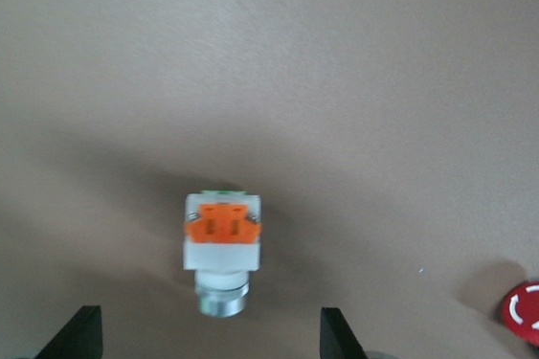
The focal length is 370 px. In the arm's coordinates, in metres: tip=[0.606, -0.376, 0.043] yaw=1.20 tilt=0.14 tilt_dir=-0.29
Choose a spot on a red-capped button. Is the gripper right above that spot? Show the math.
Red-capped button: at (521, 304)
Going straight down, the gripper lands at: (215, 279)
Error right in the picture ≈ 0.181 m
Error up in the picture ≈ -0.030 m
Picture right, in the arm's axes = (cos(yaw), sin(yaw)) = (cos(1.20), sin(1.20)) = (0.362, 0.932)
Picture up, in the arm's axes = (-sin(yaw), cos(yaw)) = (-0.932, 0.362)
Move = error right * picture right + error up * picture up = 0.181 * (0.362, 0.932) + (-0.030) * (-0.932, 0.362) = (0.093, 0.158) m
Target = tip + move = (0.606, -0.376) + (0.093, 0.158) = (0.699, -0.218) m
Distance to move = sqrt(0.093^2 + 0.158^2) = 0.183 m
Lined up (within 0.02 m)? 0.183 >= 0.02, so no
